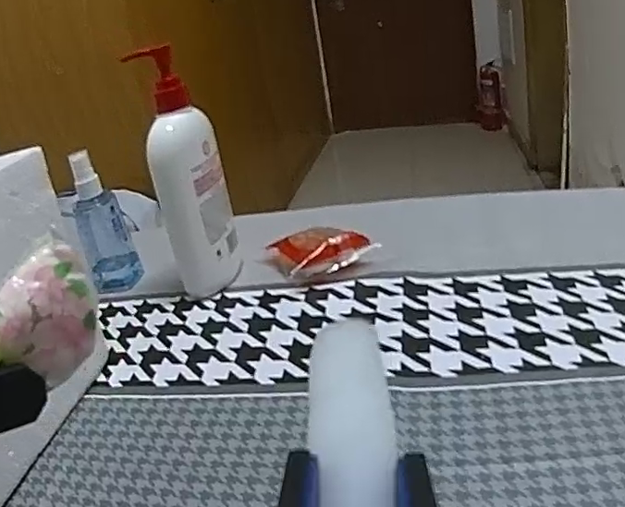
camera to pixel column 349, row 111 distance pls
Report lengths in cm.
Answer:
Roughly 393.5 cm from the viewpoint.
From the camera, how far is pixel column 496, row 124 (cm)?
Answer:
It's 355.4 cm away.
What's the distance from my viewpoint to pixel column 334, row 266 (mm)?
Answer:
The camera is 433 mm from pixel column 334, row 266.
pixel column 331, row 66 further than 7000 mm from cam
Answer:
no
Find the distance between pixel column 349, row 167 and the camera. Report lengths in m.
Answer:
About 3.221 m.
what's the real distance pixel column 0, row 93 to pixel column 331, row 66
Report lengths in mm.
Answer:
I'd say 2664 mm.
